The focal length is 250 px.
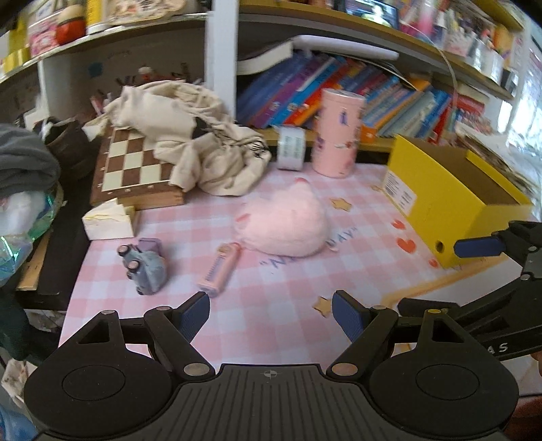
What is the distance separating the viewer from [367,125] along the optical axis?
1.830 feet

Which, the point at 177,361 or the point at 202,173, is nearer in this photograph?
the point at 177,361

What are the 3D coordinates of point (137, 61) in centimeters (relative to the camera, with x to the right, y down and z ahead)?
(-38.5, -49.3, 52.2)

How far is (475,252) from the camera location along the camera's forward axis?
0.603 feet

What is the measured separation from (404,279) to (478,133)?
28.05 inches

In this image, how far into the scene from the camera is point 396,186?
41.6 centimetres

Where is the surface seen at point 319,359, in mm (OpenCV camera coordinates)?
(45, 119, 217)

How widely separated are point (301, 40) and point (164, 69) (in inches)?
16.46

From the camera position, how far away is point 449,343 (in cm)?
6.1

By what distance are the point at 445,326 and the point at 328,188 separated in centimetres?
39.5

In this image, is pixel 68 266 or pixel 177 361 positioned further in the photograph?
pixel 68 266

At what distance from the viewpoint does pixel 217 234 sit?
1.106 feet

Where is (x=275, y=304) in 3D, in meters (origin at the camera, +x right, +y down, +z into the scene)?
(0.004, 0.075, 0.262)

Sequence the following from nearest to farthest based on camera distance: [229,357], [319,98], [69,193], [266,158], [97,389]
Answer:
1. [97,389]
2. [229,357]
3. [69,193]
4. [266,158]
5. [319,98]

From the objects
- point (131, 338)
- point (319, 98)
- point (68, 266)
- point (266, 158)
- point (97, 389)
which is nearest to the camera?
point (97, 389)

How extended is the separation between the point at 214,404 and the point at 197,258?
10.55 inches

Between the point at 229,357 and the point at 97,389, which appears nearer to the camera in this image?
the point at 97,389

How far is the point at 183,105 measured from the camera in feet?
1.095

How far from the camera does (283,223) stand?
0.887 ft

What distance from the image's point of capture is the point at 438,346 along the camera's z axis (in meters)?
0.061

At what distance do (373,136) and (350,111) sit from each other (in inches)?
7.52

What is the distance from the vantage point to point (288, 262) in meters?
0.310

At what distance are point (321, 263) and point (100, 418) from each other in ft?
0.965
